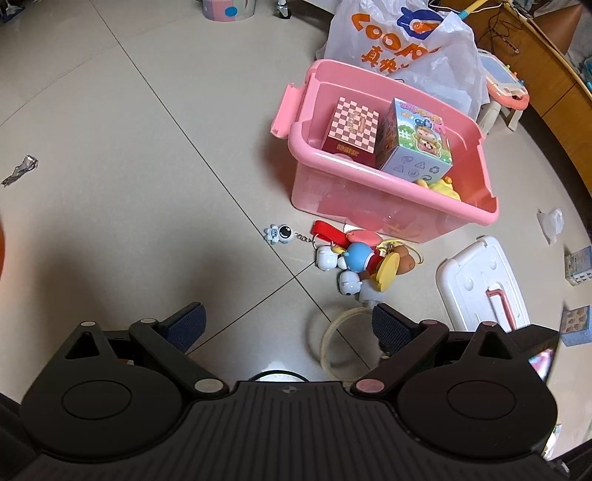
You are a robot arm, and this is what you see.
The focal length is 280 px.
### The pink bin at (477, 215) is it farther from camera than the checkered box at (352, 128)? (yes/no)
No.

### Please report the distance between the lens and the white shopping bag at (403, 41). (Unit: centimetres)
~36.6 centimetres.

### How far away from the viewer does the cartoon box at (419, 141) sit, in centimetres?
~29.8 centimetres.

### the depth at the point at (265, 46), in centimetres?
~55.0 centimetres.

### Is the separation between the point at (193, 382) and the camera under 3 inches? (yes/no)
Yes.

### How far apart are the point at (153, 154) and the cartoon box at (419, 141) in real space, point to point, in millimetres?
~404 millimetres.

